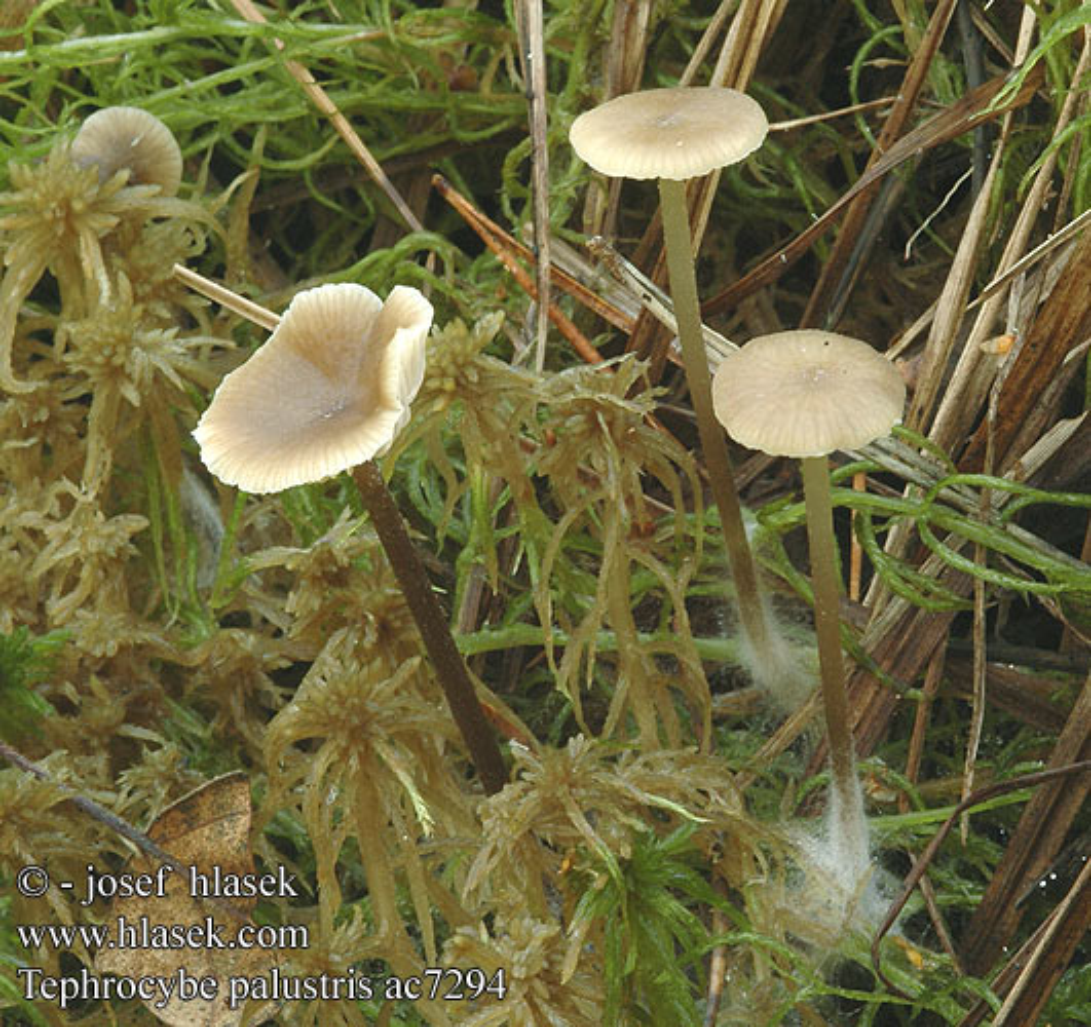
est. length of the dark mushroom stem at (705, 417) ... 0.052 metres
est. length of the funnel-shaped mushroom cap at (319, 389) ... 0.026 metres
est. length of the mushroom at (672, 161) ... 0.057 metres
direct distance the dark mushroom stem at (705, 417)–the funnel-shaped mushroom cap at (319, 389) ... 0.042 metres
